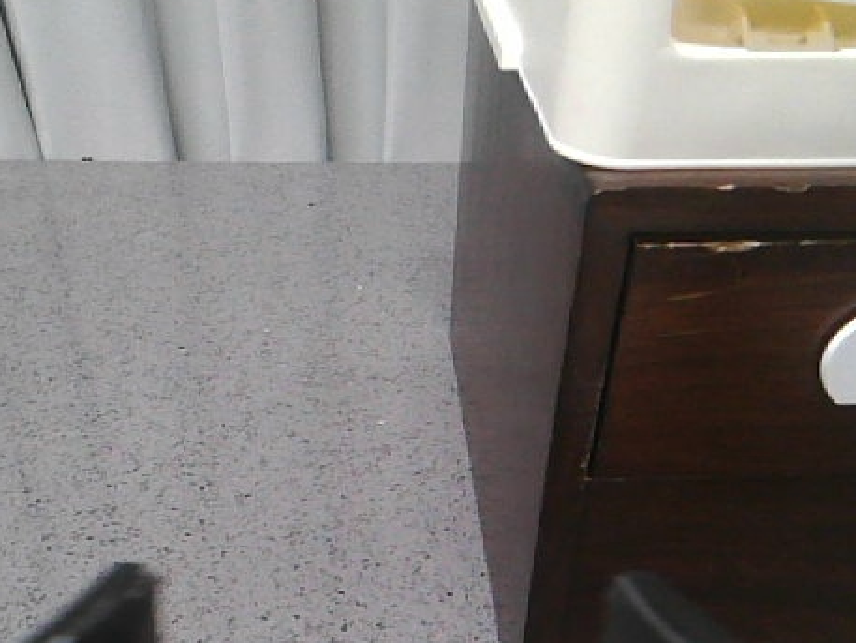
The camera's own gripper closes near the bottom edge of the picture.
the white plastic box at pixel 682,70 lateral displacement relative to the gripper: 7.0 cm to the right
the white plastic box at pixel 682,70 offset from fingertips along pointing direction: 12.4 cm
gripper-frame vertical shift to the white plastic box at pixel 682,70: 6.1 cm up
